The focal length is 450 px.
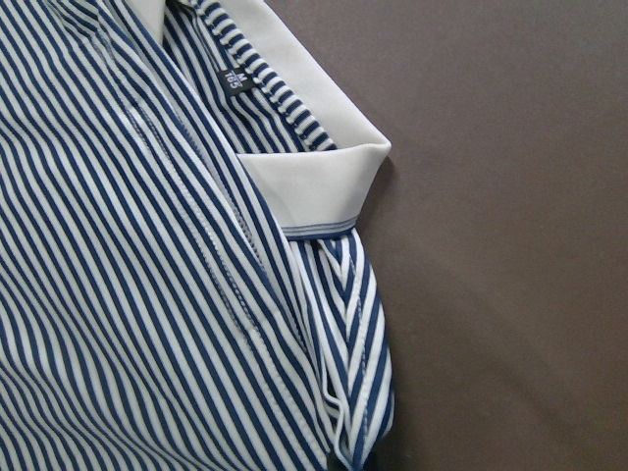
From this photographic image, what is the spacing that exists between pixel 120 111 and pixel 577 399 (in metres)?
0.243

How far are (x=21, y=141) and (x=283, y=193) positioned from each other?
0.143 meters

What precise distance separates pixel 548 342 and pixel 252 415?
0.418 feet

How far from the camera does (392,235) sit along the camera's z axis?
207 millimetres

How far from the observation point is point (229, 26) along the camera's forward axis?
229mm

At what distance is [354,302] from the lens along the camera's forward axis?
0.628 feet

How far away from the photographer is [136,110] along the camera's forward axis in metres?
0.221

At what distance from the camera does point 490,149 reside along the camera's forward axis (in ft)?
0.680

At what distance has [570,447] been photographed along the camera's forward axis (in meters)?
0.183

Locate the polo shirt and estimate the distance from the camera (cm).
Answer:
(118, 294), 20.8 cm

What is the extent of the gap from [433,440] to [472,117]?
144 mm

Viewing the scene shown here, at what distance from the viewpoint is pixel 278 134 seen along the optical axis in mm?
217

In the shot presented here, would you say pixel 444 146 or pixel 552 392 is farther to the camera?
pixel 444 146

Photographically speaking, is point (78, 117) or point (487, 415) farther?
point (78, 117)

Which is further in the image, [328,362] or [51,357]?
[51,357]

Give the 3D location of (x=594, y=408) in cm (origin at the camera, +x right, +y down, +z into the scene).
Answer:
(11.4, 7.1, 18.4)

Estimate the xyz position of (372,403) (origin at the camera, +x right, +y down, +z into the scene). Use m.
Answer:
(0.022, 0.066, 0.177)

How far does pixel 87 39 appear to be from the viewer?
0.236 metres

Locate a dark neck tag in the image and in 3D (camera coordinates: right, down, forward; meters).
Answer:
(233, 78), at (-0.040, -0.077, 0.223)
